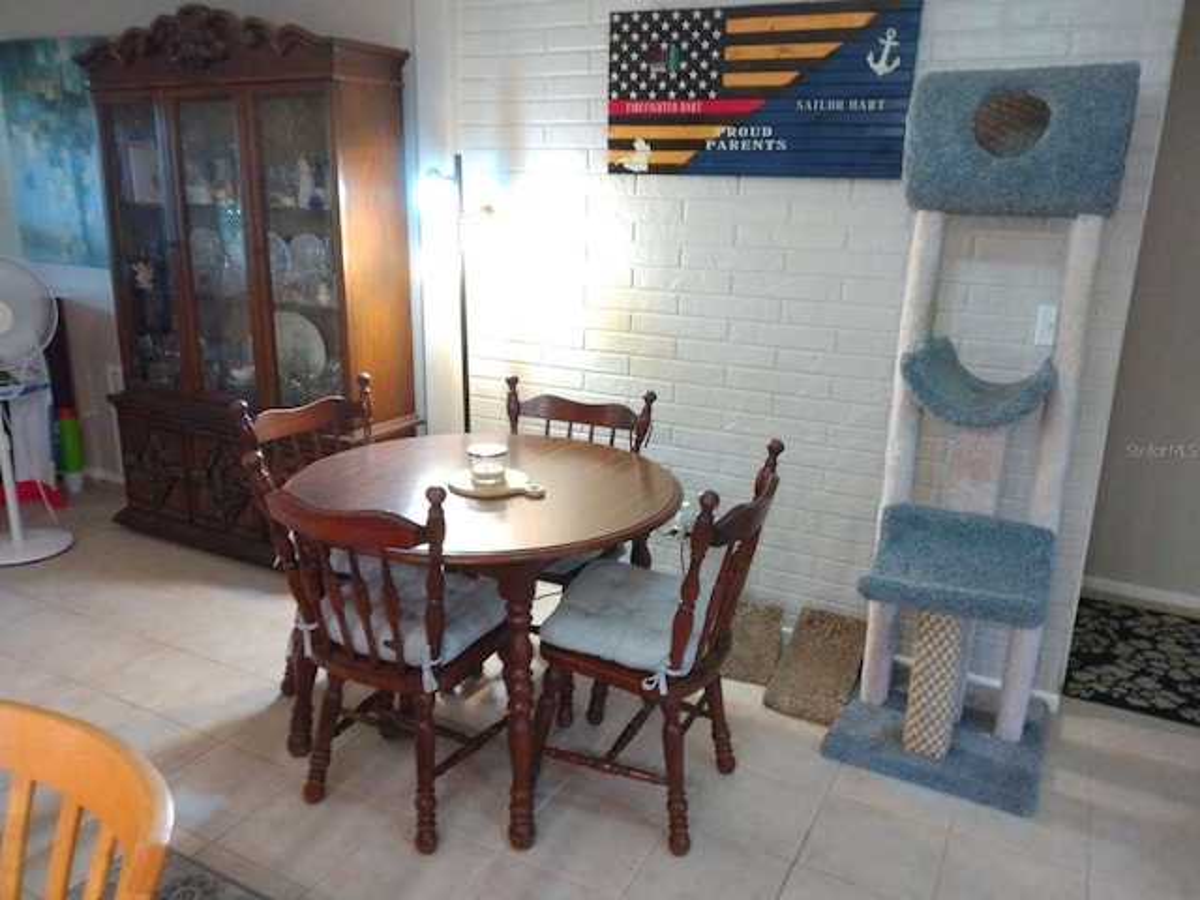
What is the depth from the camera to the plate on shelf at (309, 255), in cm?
317.2
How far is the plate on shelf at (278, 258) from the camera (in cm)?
321.3
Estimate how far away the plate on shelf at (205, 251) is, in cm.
339.1
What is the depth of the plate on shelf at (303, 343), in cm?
329.9
